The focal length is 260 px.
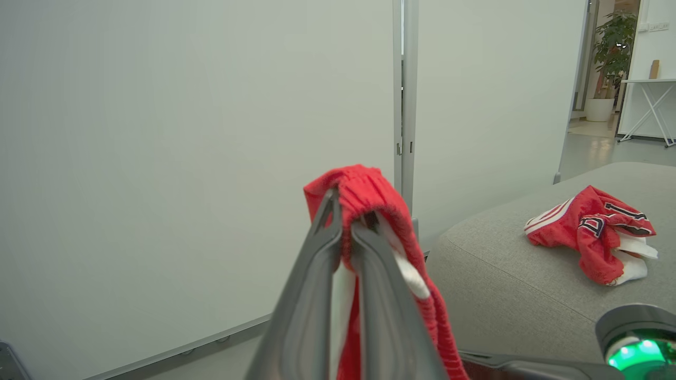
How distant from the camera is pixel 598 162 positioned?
8.158 ft

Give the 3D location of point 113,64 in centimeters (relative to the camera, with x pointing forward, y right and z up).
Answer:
(43.1, -39.3, 20.6)

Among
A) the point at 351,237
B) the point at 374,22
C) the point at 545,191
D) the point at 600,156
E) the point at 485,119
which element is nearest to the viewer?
the point at 351,237

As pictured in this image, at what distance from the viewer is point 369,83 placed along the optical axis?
67.6cm

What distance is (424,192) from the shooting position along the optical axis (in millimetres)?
867

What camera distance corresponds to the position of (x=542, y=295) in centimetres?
39.8

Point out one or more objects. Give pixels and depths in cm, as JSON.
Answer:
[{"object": "bunched waistband", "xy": [369, 190], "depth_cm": 8.7}]

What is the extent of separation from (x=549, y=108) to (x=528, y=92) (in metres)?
0.19

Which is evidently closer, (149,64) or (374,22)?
(149,64)

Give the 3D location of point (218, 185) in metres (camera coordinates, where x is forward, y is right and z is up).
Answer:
(0.567, -0.265, -0.008)

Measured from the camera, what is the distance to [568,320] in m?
0.36

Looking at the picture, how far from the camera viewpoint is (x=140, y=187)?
0.50 metres

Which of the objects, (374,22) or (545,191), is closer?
(374,22)

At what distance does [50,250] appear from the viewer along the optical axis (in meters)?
0.46

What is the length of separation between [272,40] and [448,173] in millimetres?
682

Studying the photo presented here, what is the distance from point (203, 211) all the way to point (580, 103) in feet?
17.37

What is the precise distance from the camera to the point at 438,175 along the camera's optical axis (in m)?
0.87

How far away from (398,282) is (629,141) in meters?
4.83
